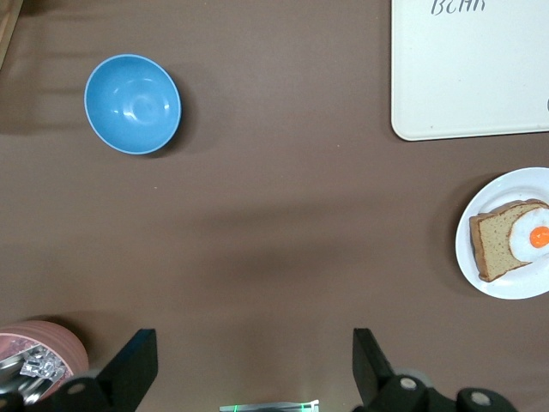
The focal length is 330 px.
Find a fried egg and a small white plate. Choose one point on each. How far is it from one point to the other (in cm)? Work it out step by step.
Fried egg: at (528, 238), depth ≈ 53.6 cm
Small white plate: at (525, 282), depth ≈ 56.6 cm
Offset across the image ≈ 8.1 cm
Depth offset = 56.6 - 53.6 = 3.0 cm
Distance = √(offset across the image² + depth offset²) = √(8.1² + 3.0²) = 8.6 cm
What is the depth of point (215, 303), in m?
0.590
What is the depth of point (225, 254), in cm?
56.8
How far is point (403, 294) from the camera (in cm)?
58.8
